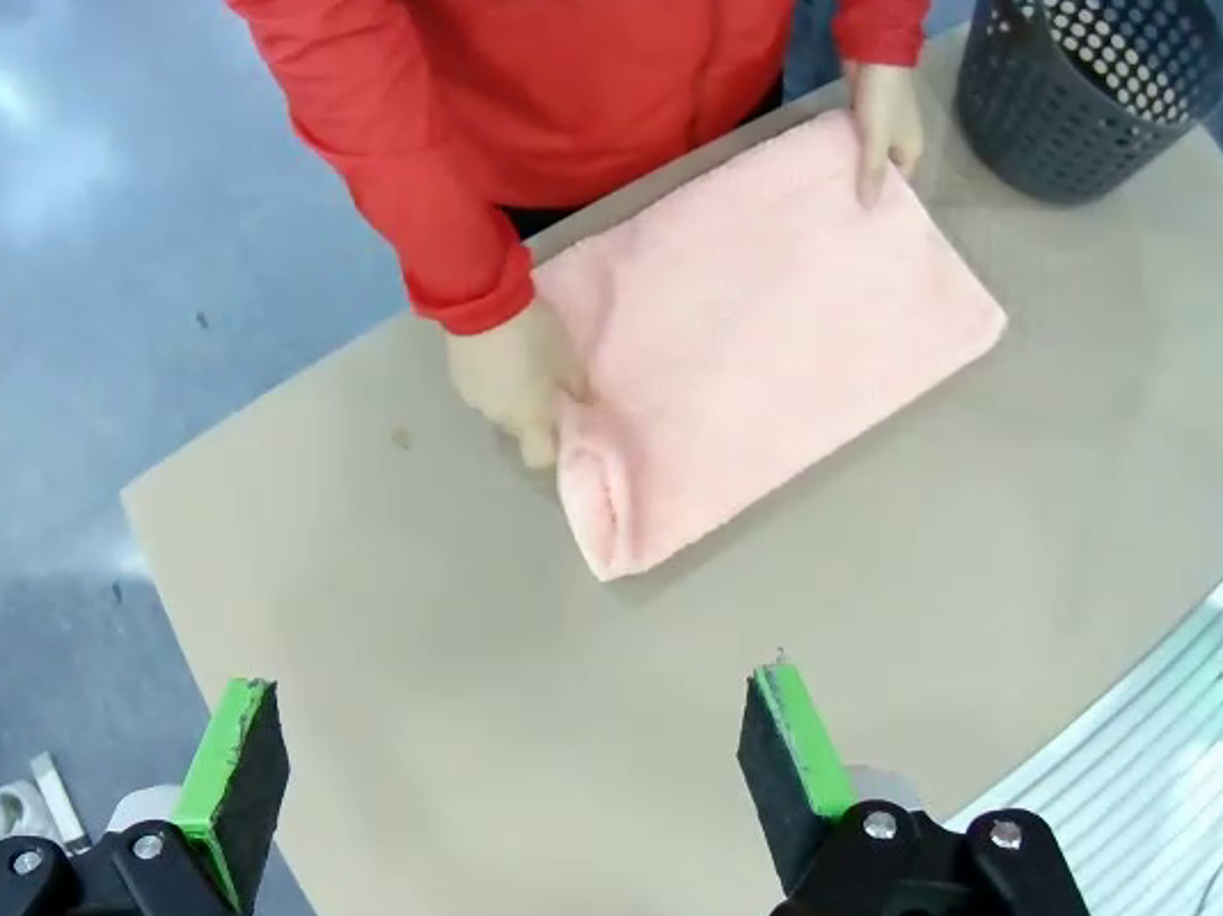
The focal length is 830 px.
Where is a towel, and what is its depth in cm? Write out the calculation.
Pixel: (772, 335)
Edges: (646, 207), (813, 464)
Size in the image = √((813 − 646)² + (464 − 207)²) = 306 px
Real size ≈ 25.7 cm
Distance = focal length × real size / size in the image = 830 × 25.7 / 306 = 69.7 cm
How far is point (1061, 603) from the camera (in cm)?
59.0
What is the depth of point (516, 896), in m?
0.60
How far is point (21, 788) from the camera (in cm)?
147.6
